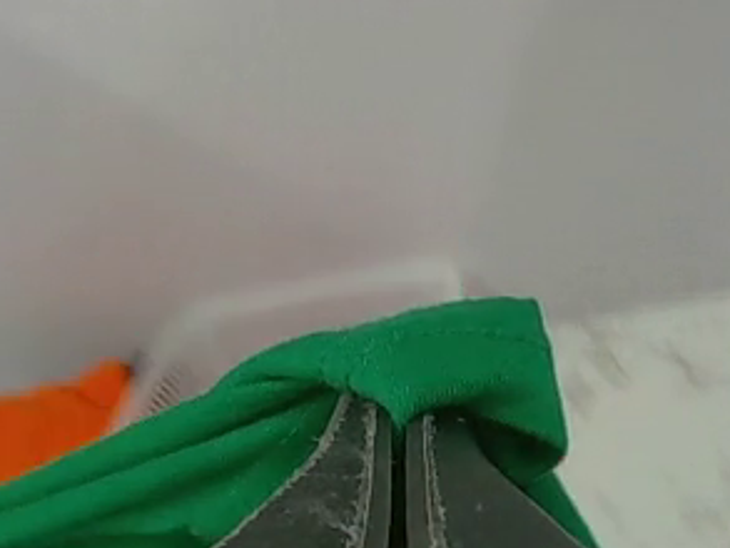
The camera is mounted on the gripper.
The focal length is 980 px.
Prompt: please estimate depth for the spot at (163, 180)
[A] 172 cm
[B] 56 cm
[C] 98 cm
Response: C

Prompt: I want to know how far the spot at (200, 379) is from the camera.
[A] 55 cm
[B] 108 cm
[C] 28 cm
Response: B

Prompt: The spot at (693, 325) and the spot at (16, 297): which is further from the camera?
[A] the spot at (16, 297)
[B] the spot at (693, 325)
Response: A

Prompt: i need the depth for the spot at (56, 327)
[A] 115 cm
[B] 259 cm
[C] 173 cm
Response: A

